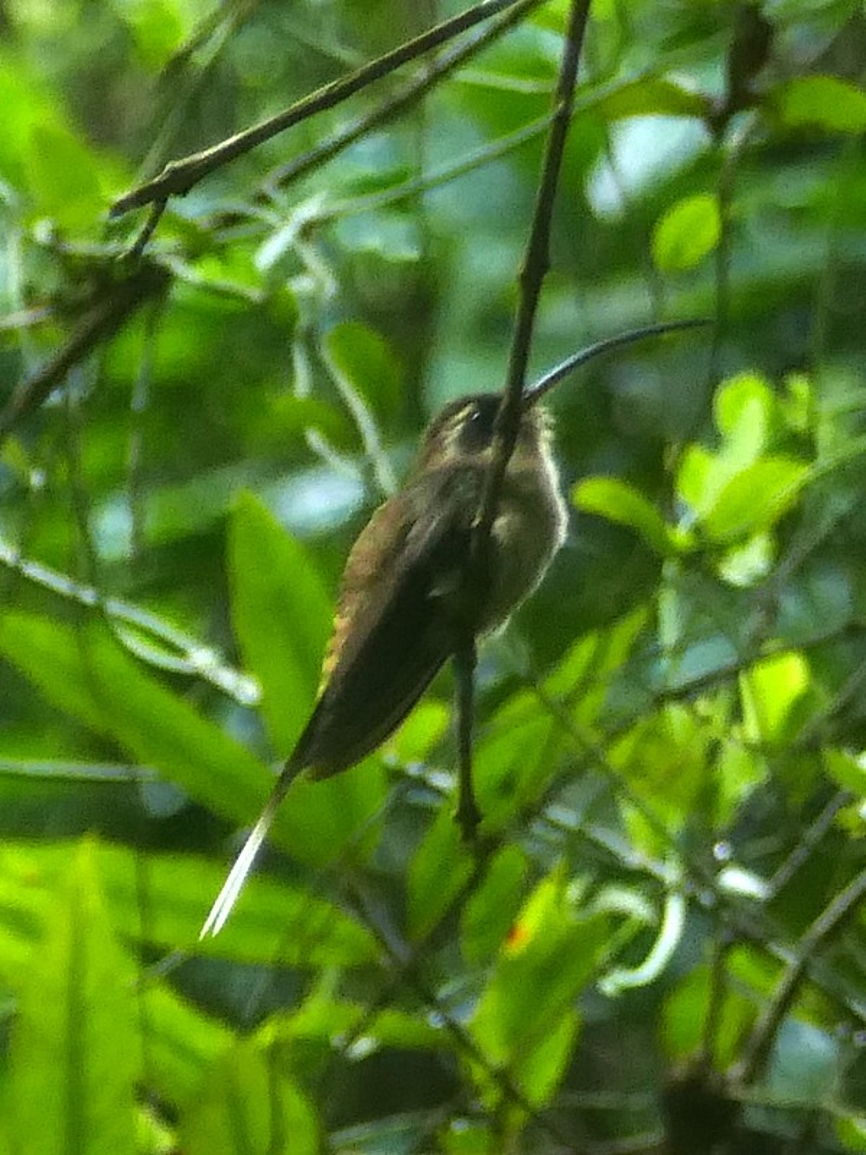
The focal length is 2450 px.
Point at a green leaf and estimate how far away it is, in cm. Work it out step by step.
Pixel: (277, 617)
Endpoints: (248, 493), (289, 752)
Apparent span = sqrt((289 - 248)^2 + (752 - 493)^2) = 262 px
Real span ≈ 5.3 cm
Depth = focal length * real span / apparent span = 2450 * 5.3 / 262 = 49.6 cm
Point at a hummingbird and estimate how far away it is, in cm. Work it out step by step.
Pixel: (429, 586)
Endpoints: (199, 937), (650, 327)
Apparent span = sqrt((650 - 199)^2 + (937 - 327)^2) = 759 px
Real span ≈ 13.8 cm
Depth = focal length * real span / apparent span = 2450 * 13.8 / 759 = 44.5 cm
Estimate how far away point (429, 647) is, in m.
0.436
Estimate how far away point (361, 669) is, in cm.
43.4
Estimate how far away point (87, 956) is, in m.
0.413
